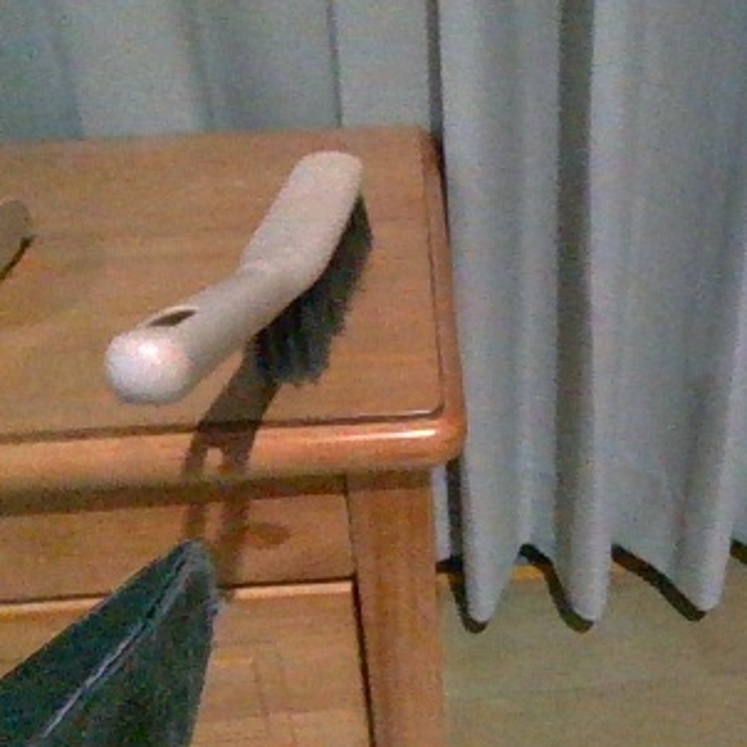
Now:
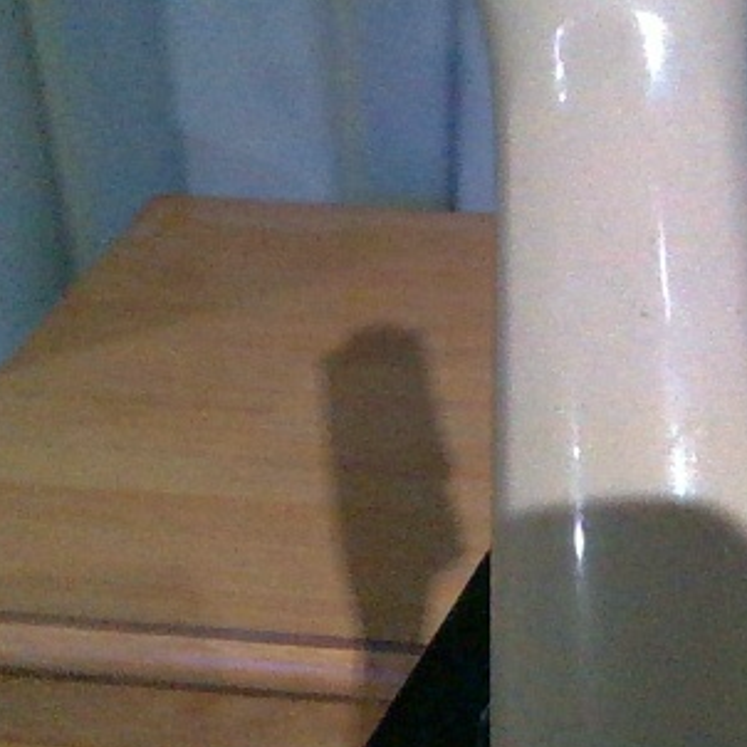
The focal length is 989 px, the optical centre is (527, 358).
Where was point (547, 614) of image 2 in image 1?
moved
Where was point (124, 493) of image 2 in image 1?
hidden
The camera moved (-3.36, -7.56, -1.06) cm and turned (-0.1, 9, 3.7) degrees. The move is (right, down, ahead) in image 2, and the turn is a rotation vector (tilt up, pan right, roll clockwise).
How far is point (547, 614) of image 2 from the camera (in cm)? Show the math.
In image 1: it moved, so can't triangulate
Depth ≈ 7.1 cm
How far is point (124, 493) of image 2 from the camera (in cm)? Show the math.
In image 1: hidden, so can't triangulate
Depth ≈ 46.6 cm
